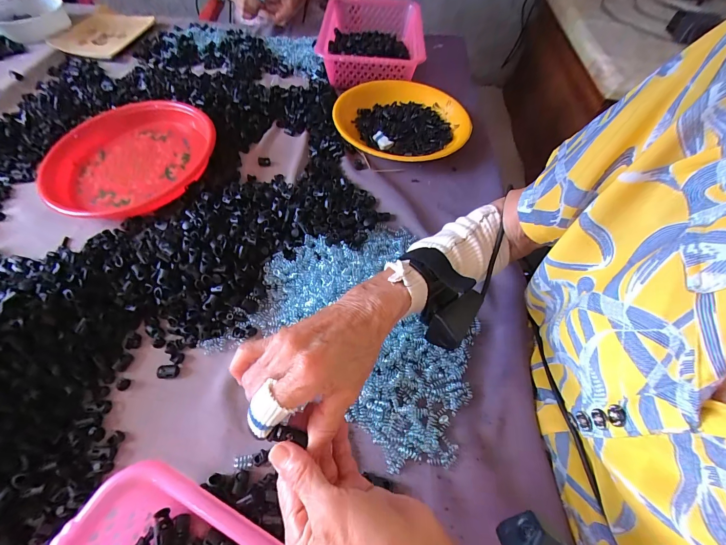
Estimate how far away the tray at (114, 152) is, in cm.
49.3
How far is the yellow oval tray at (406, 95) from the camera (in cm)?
59.0
